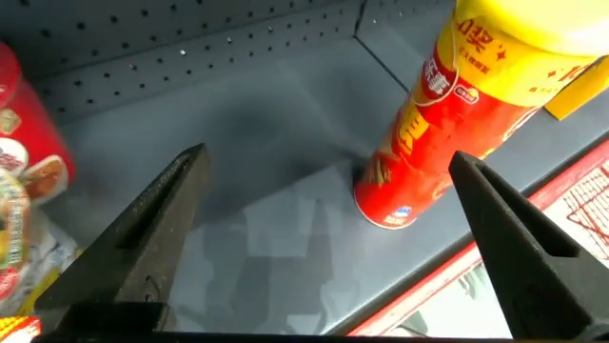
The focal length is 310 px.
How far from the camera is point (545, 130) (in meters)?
0.377

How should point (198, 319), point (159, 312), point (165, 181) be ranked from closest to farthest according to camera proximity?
point (159, 312), point (165, 181), point (198, 319)

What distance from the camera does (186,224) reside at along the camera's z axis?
0.347 ft

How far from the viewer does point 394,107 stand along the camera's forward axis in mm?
377

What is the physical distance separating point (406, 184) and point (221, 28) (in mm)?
240

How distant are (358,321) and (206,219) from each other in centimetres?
15.5

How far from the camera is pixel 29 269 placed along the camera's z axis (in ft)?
0.488

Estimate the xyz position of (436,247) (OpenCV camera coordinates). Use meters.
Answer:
(0.123, 0.068, 0.291)

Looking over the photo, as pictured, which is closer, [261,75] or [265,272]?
[265,272]

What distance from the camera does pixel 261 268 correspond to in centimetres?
26.5

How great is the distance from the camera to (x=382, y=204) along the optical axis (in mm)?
266

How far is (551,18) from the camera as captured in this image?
0.124m

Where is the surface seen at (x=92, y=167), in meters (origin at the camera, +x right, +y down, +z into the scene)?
(-0.195, -0.007, 0.282)

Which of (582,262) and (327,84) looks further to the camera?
(327,84)

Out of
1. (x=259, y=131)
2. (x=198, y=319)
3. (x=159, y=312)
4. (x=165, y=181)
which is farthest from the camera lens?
(x=259, y=131)

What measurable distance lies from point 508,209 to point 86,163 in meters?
0.325

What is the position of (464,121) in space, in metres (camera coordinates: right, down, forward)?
(0.085, -0.028, 0.165)

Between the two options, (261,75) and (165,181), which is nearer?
(165,181)

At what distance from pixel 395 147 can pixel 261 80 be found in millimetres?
207

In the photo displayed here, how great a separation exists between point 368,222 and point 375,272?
4.6 cm

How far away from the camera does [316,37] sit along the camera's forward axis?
15.77 inches

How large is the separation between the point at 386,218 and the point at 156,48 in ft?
0.884

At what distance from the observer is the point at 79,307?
6.1cm
